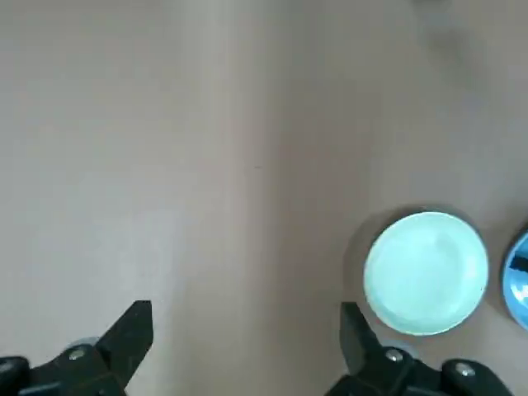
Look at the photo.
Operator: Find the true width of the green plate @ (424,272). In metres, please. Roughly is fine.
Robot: ~0.20 meters
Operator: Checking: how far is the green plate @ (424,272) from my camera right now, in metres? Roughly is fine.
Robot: ~0.51 meters
